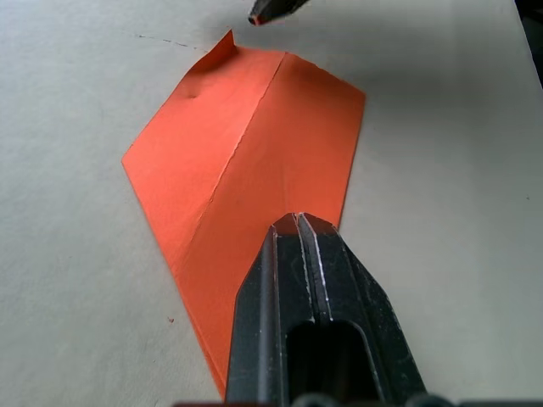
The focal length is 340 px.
Could you estimate how far pixel (x=178, y=281) is from the camera? A rough figure will do. Tell me briefly.
Close to 91mm.
i need the depth for pixel (x=422, y=13)
A rough figure will do. Tell me briefly.
Pixel (x=422, y=13) sits about 194mm away.
closest to cam between pixel (x=216, y=248) and pixel (x=523, y=38)? Tell me briefly.
I'd say pixel (x=216, y=248).
Tell me the distance from the viewpoint to pixel (x=185, y=188). A rough figure will do. Tell me briefly.
The camera is 103mm from pixel (x=185, y=188).
Need depth of pixel (x=473, y=319) from the camera. A rough figure will do. Tell me briefly.
Depth: 100mm.
Can you estimate how far pixel (x=523, y=38) is from pixel (x=178, y=281)? A rough figure will do. Tell me briefly.
241mm or so.
